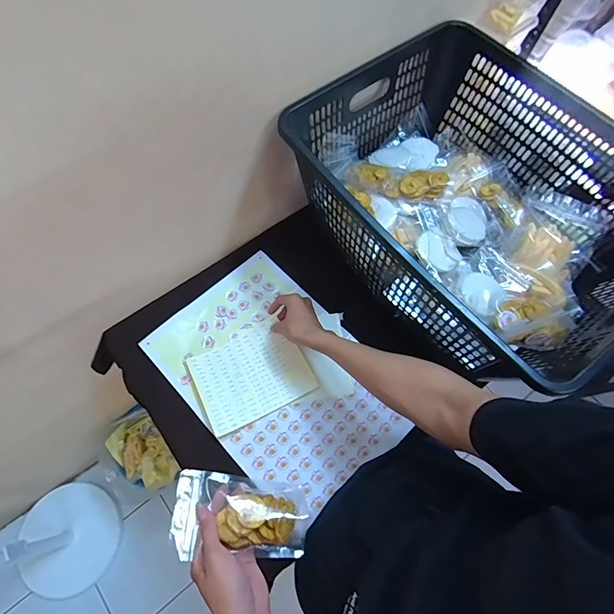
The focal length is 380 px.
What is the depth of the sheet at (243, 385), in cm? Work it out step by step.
Opposite edges: (200, 400), (300, 350)
True span ≈ 21.6 cm
Span in the image = √((300 - 200)² + (400 - 350)²) = 112 px
Distance = focal length · true span / span in the image = 380 · 21.6 / 112 = 73.3 cm
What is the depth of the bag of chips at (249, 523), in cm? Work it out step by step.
Opposite edges: (172, 516), (309, 516)
True span ≈ 17.5 cm
Span in the image = 309 - 172 = 137 px
Distance = focal length · true span / span in the image = 380 · 17.5 / 137 = 48.5 cm
